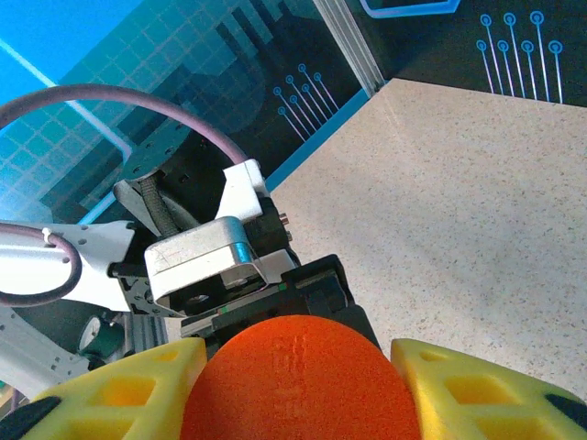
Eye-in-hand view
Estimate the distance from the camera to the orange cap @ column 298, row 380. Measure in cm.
7.3 centimeters
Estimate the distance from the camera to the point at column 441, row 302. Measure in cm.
41.5 centimeters
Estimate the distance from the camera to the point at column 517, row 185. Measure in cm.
45.0 centimeters
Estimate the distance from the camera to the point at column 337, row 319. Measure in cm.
17.4 centimeters
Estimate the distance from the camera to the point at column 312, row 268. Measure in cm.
19.9 centimeters
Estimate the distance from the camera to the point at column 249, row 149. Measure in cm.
80.6 centimeters
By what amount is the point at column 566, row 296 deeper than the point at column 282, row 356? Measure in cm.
27.0 centimeters
